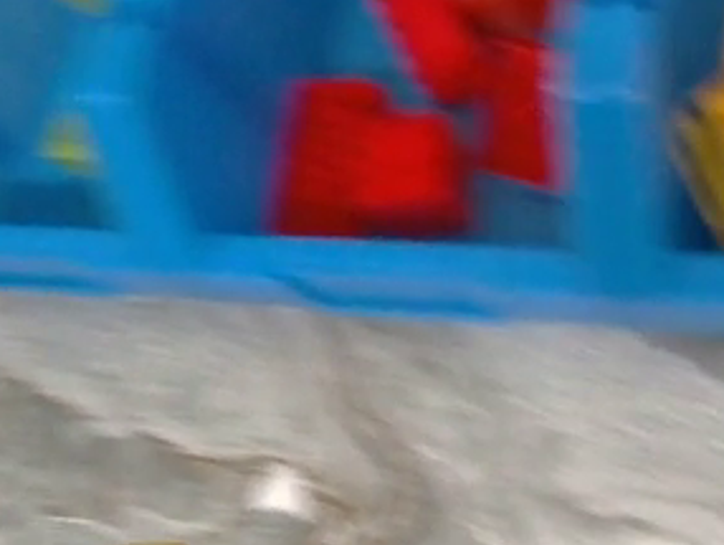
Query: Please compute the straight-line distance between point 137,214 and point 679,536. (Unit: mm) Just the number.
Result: 199
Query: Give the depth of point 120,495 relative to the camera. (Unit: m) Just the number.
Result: 0.385
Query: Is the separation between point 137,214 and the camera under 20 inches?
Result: Yes
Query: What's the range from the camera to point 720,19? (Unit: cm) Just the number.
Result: 34.8
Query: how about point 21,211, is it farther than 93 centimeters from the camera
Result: No
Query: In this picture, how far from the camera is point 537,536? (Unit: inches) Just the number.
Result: 12.5
